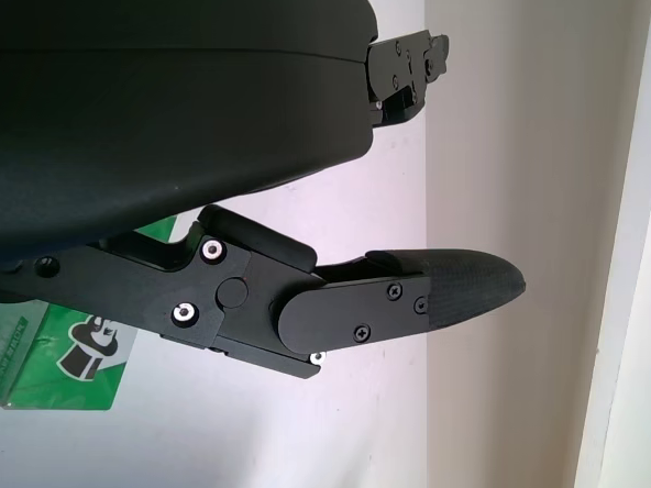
i need the depth for the point at 56,357
[m]
=> About 0.102 metres
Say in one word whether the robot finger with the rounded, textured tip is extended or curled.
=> Extended
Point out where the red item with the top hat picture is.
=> The item with the top hat picture is green, not red, and it is at the lower left.
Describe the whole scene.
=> Dark mechanical robot parts, including a jointed finger with visible screws and a rounded tip, reach in from the left. Behind them is a pale surface with a green item bearing a top hat picture at the lower left. A beige vertical band and a lighter strip run along the right side.
